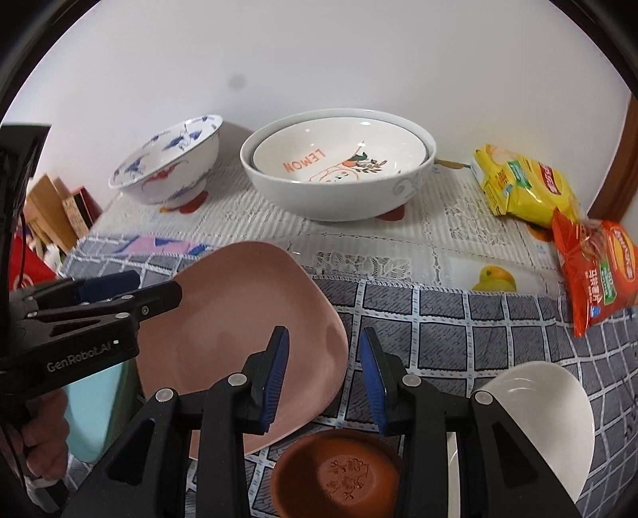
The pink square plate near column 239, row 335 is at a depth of 17 cm.
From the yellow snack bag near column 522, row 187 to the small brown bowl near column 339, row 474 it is 31 cm.
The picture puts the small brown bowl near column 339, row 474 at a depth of 11 cm.
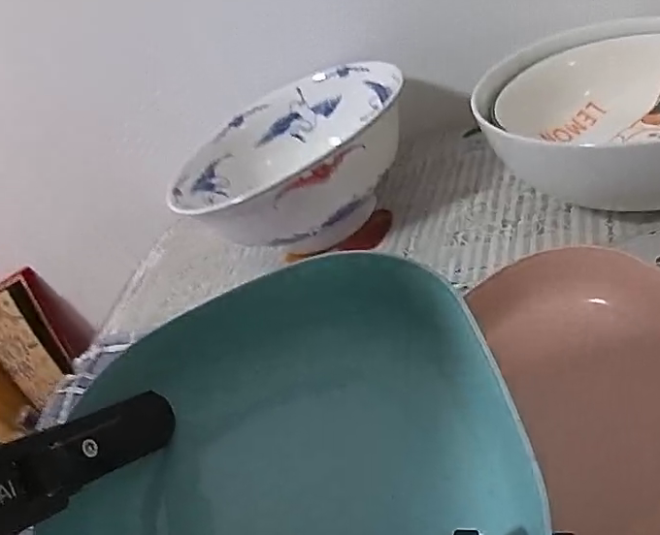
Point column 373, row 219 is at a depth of 43 cm.
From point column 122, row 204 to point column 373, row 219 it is 35 cm.
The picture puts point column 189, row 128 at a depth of 56 cm.
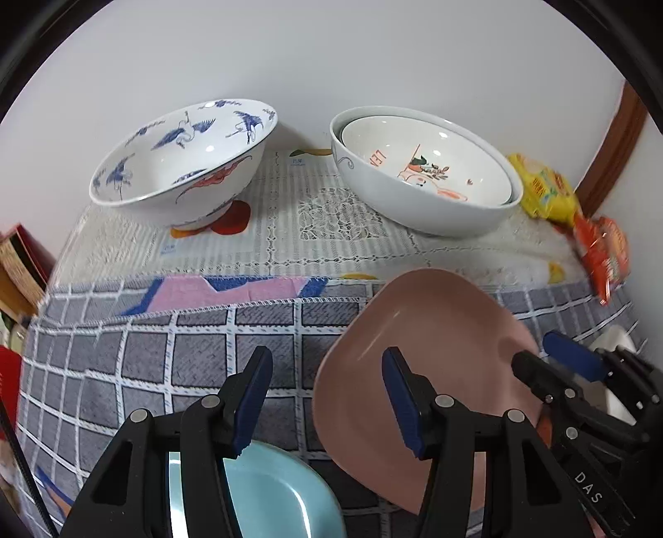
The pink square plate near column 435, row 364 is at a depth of 15 cm.
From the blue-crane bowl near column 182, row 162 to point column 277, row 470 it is 30 cm.
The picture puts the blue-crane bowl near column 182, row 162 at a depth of 23 cm.
